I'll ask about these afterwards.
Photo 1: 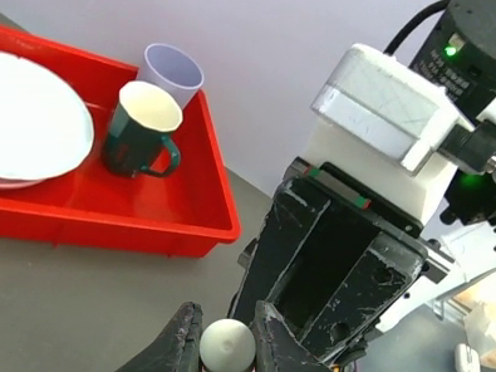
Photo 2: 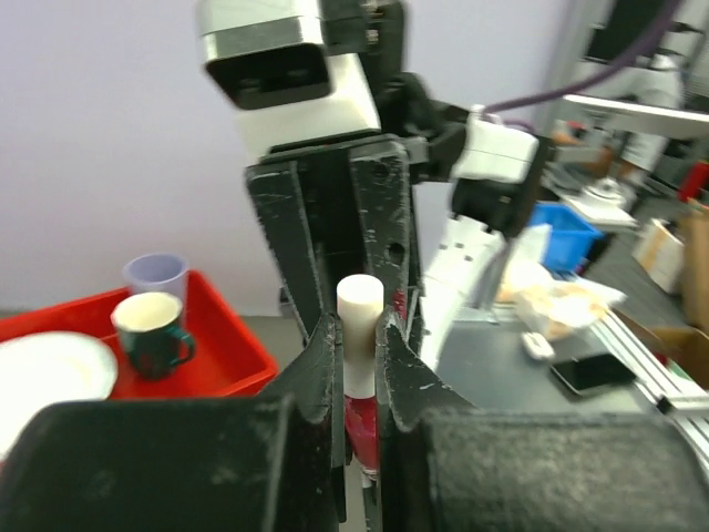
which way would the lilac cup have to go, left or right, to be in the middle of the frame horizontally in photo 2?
Right.
